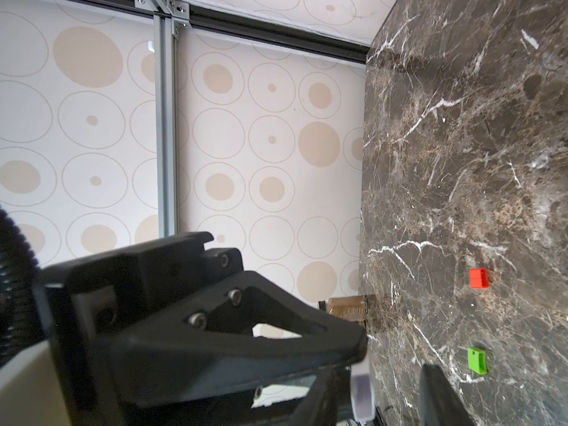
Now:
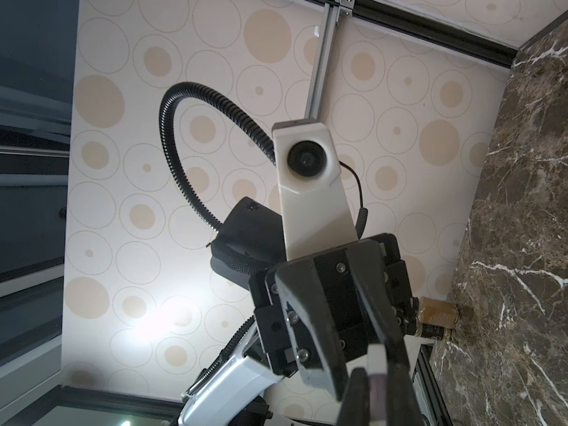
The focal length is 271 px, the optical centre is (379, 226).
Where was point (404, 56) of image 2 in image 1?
[262, 63]
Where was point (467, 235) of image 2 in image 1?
[361, 226]
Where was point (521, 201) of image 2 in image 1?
[388, 183]
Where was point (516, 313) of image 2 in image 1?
[399, 286]
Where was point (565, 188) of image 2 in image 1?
[410, 163]
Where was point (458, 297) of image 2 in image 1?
[364, 288]
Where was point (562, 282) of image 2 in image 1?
[420, 246]
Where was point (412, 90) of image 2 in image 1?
[279, 96]
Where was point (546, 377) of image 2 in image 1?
[423, 336]
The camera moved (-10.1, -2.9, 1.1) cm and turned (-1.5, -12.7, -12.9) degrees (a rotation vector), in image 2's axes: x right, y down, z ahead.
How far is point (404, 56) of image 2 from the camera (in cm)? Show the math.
Same point in image 1: (262, 63)
Lens distortion: small, but non-square pixels can throw off triangulation
Depth ≈ 63.9 cm
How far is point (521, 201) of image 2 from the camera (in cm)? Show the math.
Same point in image 1: (388, 183)
Lens distortion: small
With the camera's turn undone = (388, 183) rotated by (1.5, 12.7, 12.9) degrees = (460, 184)
Shift in x = 460 - 521 = -61 px
Pixels from centre = 460 - 379 = 81 px
Depth = (focal length * move right - pixels from centre * move ahead) / shift = (271 * (-10.1) - 81 * 1.1) / (-61) = (-2737.1 - 89.1) / (-61) = -2826.2 / (-61) = 46.3 cm
